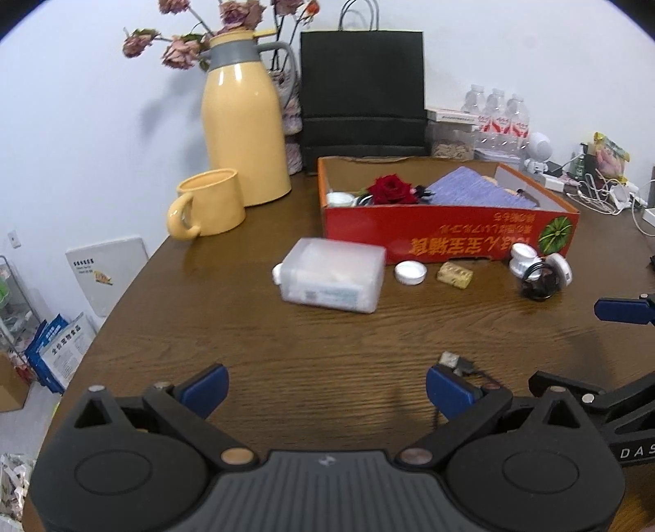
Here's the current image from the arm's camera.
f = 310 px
Input: Not the pixel distance, the real one: how far is the surface at (263, 175) from the surface at (498, 129) (inches)?
Output: Approximately 22.5 inches.
Input: From where this photo was taken, how far away is the surface at (332, 200) (inches)?
Output: Roughly 14.6 inches from the viewpoint.
Input: Nearer to camera: the surface at (263, 175), or the surface at (455, 451)?
Output: It's the surface at (455, 451).
Input: Say which is more distant from the camera: the surface at (145, 237) or the surface at (498, 129).
Output: The surface at (145, 237) is farther.
Input: At what distance from the camera does the surface at (169, 129) appear (inches)?
Output: Roughly 24.6 inches from the viewpoint.
